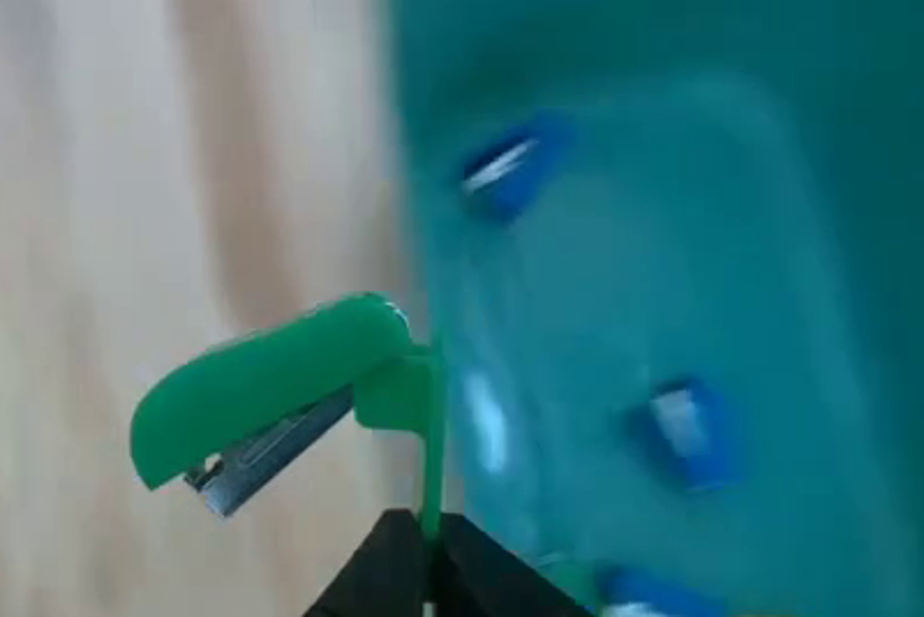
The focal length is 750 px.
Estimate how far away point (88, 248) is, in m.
0.27
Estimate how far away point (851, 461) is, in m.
0.27
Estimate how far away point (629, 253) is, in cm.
27.2
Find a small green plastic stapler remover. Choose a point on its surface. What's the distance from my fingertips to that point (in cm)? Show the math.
Where the fingertips would meet: pixel (432, 545), depth ≈ 10.9 cm
Small green plastic stapler remover: pixel (232, 414), depth ≈ 10.0 cm
Ahead = object depth - fingertip depth = 10.0 - 10.9 = -0.9 cm
Right of the fingertips ≈ -2.7 cm
Down from the fingertips ≈ -1.9 cm
Total distance = √(ahead² + right² + down²) = √((-0.9)² + (-2.7)² + (-1.9)²) = 3.4 cm
